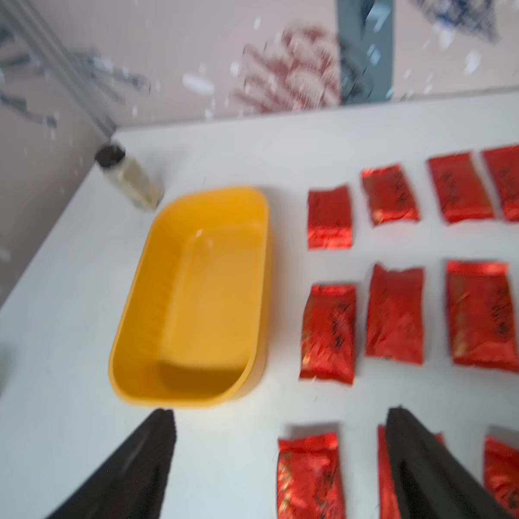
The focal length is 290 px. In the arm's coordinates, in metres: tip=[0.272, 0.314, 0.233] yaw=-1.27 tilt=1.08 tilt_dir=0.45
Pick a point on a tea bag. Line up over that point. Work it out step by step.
Tea bag: pixel (309, 476)
Spot straight below the gripper: (337, 452)
Error right in the picture ≈ -0.025 m
Error up in the picture ≈ -0.017 m
Picture right, in the arm's axes = (cos(yaw), sin(yaw)) = (cos(-1.27), sin(-1.27)) = (0.296, -0.955)
Picture up, in the arm's axes = (-sin(yaw), cos(yaw)) = (0.955, 0.296)
Move = error right * picture right + error up * picture up = -0.025 * (0.296, -0.955) + (-0.017) * (0.955, 0.296) = (-0.024, 0.019) m
New position = tip + move = (0.272, 0.314) + (-0.024, 0.019) = (0.248, 0.333) m
Distance to move = sqrt((-0.024)^2 + 0.019^2) = 0.031 m
Lined up already (within 0.02 m)? 0.031 >= 0.02, so no
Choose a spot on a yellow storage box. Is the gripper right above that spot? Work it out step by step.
Yellow storage box: pixel (193, 296)
Spot straight below the gripper: (337, 452)
Error right in the picture ≈ -0.172 m
Error up in the picture ≈ 0.163 m
Picture right, in the arm's axes = (cos(yaw), sin(yaw)) = (cos(-1.27), sin(-1.27)) = (0.296, -0.955)
Picture up, in the arm's axes = (-sin(yaw), cos(yaw)) = (0.955, 0.296)
Move = error right * picture right + error up * picture up = -0.172 * (0.296, -0.955) + 0.163 * (0.955, 0.296) = (0.105, 0.213) m
New position = tip + move = (0.272, 0.314) + (0.105, 0.213) = (0.377, 0.527) m
Distance to move = sqrt(0.105^2 + 0.213^2) = 0.237 m
Lined up (within 0.02 m)? 0.237 >= 0.02, so no
